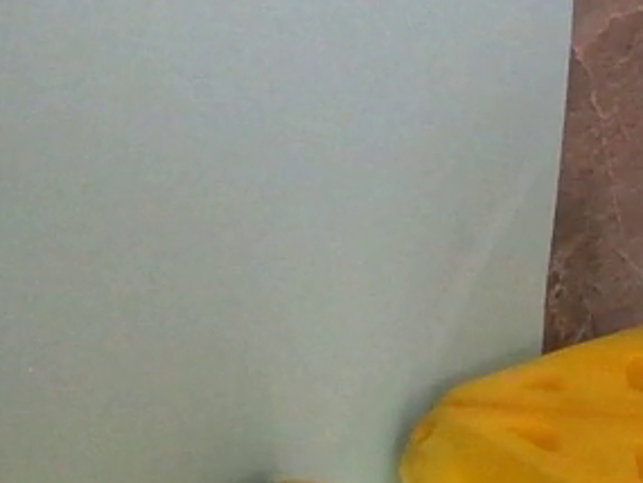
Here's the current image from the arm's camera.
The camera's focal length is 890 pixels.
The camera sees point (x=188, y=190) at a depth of 3.0 inches.
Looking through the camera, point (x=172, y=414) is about 3.3 inches away.
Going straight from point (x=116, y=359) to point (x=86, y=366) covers 0.1 inches.
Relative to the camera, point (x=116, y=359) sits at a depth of 3.0 inches.
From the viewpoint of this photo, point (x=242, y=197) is 3.2 inches away.
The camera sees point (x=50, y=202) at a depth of 2.7 inches.
